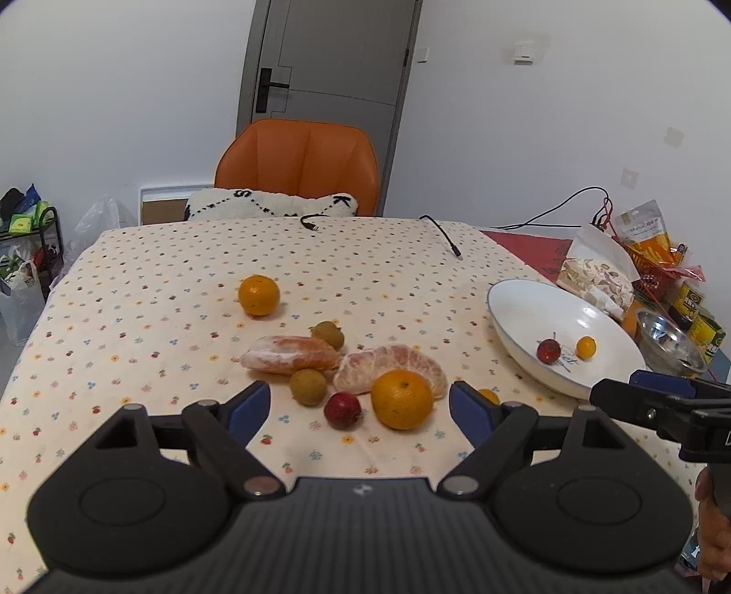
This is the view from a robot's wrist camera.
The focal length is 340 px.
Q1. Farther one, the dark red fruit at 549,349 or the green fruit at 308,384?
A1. dark red fruit

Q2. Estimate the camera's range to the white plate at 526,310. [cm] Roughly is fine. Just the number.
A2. 37

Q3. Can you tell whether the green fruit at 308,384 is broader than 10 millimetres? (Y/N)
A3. Y

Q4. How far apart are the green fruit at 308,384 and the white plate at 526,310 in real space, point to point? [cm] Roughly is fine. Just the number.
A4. 28

